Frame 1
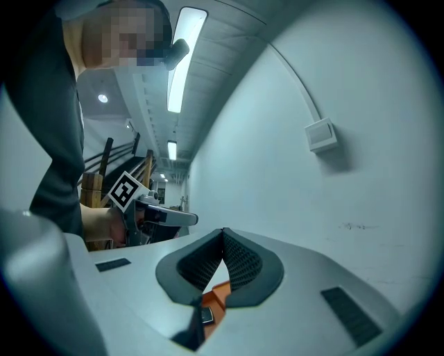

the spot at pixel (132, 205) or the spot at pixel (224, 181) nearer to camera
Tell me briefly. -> The spot at pixel (132, 205) sits closer.
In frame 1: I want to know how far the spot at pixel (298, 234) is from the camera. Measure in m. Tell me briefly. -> Roughly 0.3 m from the viewpoint.
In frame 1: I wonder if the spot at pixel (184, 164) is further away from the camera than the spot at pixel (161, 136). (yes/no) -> Yes
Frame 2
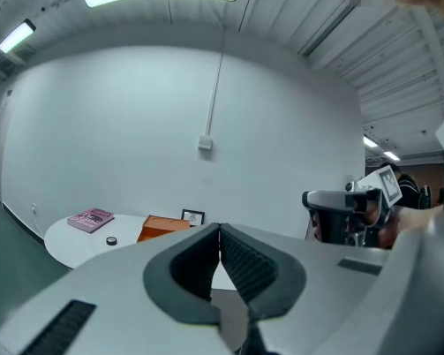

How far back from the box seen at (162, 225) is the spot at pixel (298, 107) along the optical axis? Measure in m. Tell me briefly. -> 0.4 m more distance.
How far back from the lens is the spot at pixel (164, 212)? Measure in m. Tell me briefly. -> 0.9 m.
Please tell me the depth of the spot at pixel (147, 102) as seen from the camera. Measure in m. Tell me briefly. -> I'd say 0.8 m.
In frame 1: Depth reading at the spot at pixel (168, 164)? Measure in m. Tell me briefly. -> Its depth is about 3.6 m.
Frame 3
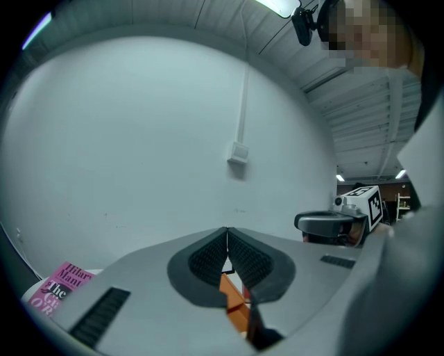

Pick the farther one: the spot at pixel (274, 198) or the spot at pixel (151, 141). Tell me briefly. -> It would be the spot at pixel (274, 198).
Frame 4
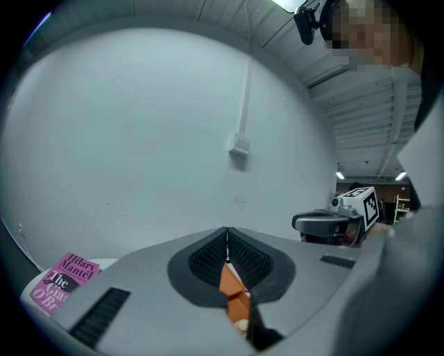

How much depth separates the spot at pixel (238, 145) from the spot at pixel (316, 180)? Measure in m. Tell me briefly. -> 0.4 m behind.
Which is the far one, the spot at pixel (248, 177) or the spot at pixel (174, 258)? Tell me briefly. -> The spot at pixel (248, 177).
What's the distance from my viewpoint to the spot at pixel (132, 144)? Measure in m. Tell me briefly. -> The camera is 0.3 m from the spot at pixel (132, 144).
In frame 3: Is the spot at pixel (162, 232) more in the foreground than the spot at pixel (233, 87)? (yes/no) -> Yes
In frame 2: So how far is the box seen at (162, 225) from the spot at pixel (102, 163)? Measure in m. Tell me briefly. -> It's about 0.7 m.
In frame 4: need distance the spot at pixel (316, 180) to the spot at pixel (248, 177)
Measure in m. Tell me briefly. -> They're about 0.9 m apart.
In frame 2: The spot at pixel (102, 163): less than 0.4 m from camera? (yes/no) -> No
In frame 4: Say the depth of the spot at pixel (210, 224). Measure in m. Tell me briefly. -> Around 0.5 m.
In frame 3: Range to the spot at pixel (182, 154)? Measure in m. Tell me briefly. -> It's roughly 0.4 m from the lens.
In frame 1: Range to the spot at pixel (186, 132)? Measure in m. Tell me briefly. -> I'd estimate 2.3 m.
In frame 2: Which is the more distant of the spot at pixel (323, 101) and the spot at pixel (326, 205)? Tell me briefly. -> The spot at pixel (323, 101) sits farther back.
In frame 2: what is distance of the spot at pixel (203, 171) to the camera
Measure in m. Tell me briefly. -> Depth: 0.9 m.
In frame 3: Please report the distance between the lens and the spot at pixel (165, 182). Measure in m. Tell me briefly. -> Approximately 0.4 m.
